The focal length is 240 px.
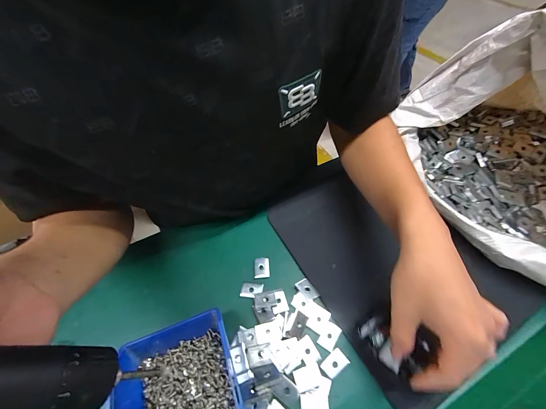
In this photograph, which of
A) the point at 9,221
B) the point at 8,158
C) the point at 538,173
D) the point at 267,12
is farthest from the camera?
the point at 9,221

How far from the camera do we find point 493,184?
0.358 metres

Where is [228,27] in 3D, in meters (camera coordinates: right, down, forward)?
(-0.031, -0.124, 0.165)

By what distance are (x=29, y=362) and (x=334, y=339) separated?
26.3cm

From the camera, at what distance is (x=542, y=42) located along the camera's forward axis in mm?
278

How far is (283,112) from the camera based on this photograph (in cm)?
22.5

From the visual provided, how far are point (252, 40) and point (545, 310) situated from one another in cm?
44.5

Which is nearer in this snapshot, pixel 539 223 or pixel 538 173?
pixel 539 223

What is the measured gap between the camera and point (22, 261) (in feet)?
0.526

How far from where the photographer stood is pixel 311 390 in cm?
25.0

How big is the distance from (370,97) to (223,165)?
0.754ft

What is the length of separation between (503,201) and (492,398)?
0.253 metres

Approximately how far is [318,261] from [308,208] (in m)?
0.086

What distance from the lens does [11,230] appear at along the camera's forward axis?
0.857 m

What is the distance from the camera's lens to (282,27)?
17.8 centimetres

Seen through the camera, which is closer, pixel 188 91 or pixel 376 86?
pixel 188 91

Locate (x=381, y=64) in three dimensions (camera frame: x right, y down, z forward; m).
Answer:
(0.140, -0.181, 0.307)

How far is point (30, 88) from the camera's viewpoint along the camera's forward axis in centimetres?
16.1

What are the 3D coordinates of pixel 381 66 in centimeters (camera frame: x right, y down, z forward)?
(14.2, -18.0, 30.8)

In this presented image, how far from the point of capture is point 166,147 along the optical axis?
215mm

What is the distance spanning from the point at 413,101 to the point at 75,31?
1.413 ft

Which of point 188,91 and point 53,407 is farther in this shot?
point 188,91

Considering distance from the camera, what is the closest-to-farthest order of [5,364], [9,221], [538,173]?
1. [5,364]
2. [538,173]
3. [9,221]
